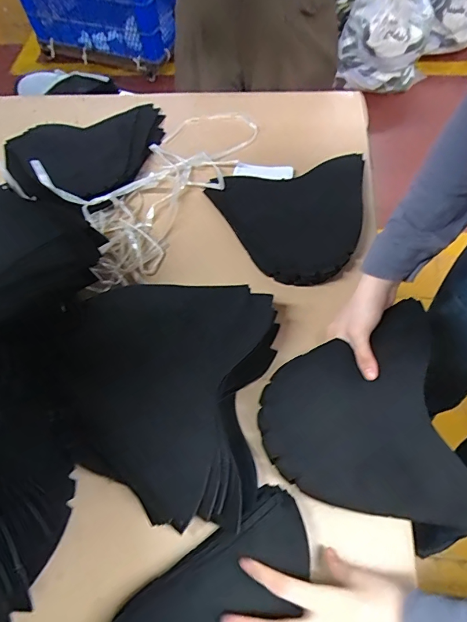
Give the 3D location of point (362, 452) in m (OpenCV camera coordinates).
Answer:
(0.141, 0.156, 0.444)

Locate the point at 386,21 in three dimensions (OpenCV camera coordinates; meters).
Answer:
(0.613, -1.160, 1.615)

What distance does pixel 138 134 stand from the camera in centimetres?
73.8

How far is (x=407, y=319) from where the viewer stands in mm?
499

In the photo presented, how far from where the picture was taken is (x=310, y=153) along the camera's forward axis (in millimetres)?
699

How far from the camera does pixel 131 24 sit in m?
1.930

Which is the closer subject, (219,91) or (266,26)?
(266,26)

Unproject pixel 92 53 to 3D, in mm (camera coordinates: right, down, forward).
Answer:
(-731, -1331, 2064)

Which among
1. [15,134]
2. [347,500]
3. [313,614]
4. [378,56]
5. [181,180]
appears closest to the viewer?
[313,614]

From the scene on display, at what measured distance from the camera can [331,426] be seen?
1.498 ft

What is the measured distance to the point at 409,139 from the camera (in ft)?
6.545

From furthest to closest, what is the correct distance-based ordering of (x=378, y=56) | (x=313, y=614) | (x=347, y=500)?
(x=378, y=56) > (x=347, y=500) > (x=313, y=614)

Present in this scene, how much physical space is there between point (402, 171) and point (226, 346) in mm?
1910

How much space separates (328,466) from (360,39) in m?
1.873

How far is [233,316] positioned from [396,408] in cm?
22.0

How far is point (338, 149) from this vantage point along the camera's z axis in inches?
27.28

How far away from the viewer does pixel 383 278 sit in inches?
18.76

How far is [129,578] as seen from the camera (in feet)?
1.443

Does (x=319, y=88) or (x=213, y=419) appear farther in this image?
(x=319, y=88)

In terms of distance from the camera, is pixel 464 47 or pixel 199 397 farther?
pixel 464 47

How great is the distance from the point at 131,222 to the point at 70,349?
26.9 centimetres

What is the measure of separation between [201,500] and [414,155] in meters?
2.092

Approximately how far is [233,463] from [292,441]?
71 mm
